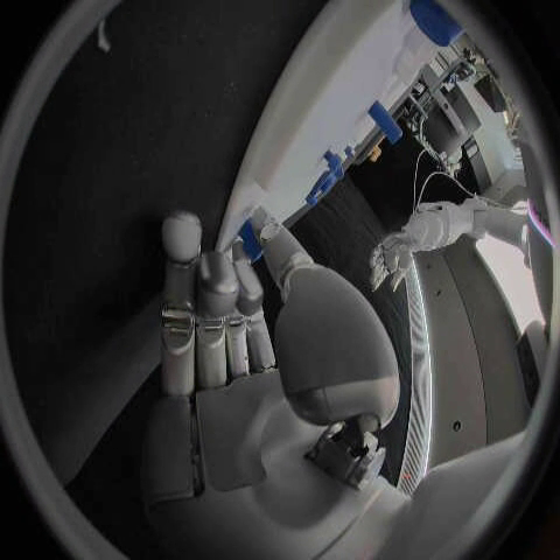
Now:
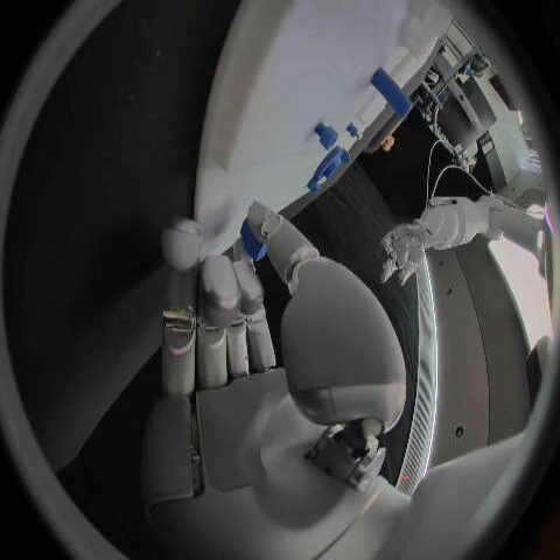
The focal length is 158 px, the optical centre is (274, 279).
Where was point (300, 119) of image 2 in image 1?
[317, 149]
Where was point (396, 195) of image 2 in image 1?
[384, 205]
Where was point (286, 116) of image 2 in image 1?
[309, 148]
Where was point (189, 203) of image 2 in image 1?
[219, 216]
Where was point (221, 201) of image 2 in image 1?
[245, 213]
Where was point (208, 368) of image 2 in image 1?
moved
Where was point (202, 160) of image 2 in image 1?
[241, 177]
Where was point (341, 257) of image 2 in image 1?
[332, 265]
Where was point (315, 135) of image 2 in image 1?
[324, 160]
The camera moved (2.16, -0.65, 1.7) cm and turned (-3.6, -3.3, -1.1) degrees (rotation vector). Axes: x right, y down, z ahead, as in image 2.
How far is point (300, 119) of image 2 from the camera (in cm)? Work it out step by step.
Same point in image 1: (317, 149)
Lens distortion: too large to triangulate
Depth by eye: about 6.8 cm
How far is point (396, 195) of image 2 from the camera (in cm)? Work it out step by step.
Same point in image 1: (384, 205)
Lens distortion: too large to triangulate
Depth by eye: about 199.6 cm
